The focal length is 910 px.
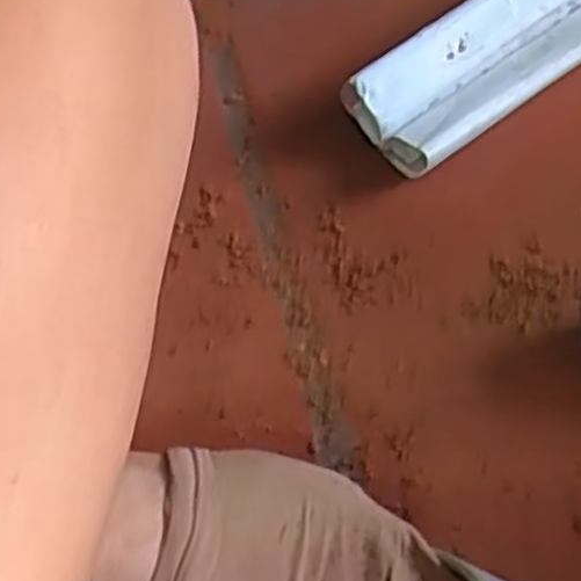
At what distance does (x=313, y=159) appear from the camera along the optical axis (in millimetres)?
507

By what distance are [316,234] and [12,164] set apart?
0.342 metres

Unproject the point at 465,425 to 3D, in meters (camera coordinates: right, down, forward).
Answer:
(0.082, 0.063, 0.430)

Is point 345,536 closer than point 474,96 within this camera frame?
Yes

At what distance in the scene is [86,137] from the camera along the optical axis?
0.157 m

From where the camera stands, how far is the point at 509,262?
0.465 meters

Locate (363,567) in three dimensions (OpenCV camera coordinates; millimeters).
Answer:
(29, 108, 364)

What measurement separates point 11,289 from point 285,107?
38.6cm

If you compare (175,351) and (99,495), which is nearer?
(99,495)

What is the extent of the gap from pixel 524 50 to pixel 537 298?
144 millimetres

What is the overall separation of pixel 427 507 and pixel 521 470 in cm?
4.6

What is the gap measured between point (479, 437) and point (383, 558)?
0.088m

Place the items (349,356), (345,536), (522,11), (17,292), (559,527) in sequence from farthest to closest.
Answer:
(522,11) → (349,356) → (559,527) → (345,536) → (17,292)

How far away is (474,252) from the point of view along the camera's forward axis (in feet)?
1.561

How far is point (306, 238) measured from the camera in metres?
0.481

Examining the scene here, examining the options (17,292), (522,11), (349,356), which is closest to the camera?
(17,292)

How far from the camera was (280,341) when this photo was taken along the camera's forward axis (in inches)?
18.08

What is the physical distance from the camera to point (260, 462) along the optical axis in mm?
390

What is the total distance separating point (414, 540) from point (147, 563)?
0.348 ft

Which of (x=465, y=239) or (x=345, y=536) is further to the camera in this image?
(x=465, y=239)

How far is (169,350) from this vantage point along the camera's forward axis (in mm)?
456

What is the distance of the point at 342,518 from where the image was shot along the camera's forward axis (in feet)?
1.222

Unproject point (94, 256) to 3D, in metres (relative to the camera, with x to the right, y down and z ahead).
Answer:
(-0.034, -0.006, 0.159)
